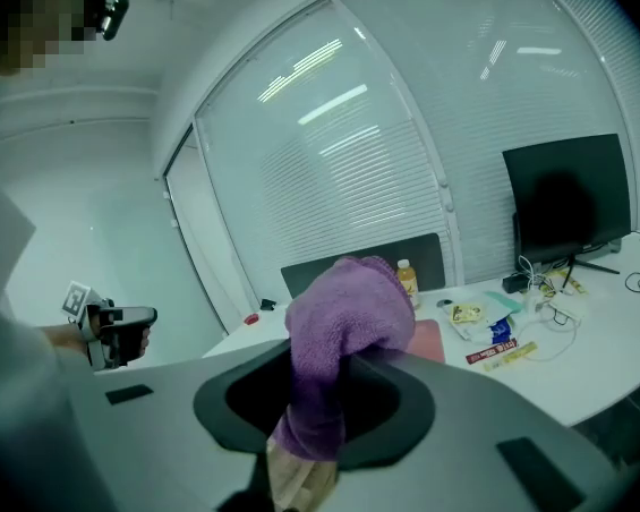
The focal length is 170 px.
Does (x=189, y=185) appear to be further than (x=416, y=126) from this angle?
Yes

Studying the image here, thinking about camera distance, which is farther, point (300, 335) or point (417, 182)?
point (417, 182)

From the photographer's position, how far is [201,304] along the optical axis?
1.62 m

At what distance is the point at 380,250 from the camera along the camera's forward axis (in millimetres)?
673

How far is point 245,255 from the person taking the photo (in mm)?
1105

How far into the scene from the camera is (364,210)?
681 mm

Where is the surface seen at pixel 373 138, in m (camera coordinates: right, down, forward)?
(0.206, -0.453, 0.576)

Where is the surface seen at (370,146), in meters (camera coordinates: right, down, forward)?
(0.198, -0.424, 0.590)

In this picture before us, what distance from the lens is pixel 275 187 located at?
838mm

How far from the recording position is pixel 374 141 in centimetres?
57.7

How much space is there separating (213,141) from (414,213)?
51.73 inches

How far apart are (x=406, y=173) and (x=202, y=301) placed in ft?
6.90

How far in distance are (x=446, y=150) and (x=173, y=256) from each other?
223.4 cm

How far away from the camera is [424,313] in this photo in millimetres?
540

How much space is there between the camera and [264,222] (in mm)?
940

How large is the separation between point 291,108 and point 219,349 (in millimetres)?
1256

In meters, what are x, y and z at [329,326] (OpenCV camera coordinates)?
(0.005, 0.037, 0.085)

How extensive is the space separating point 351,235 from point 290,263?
387 millimetres

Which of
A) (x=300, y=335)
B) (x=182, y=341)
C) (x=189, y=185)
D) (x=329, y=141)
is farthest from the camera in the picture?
(x=189, y=185)

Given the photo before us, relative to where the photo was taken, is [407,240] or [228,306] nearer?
[407,240]

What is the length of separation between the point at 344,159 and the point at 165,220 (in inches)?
74.26

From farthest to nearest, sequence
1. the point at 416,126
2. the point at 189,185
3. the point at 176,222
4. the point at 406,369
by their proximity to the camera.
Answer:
the point at 189,185, the point at 176,222, the point at 416,126, the point at 406,369

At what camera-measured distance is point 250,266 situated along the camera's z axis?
1.11 meters
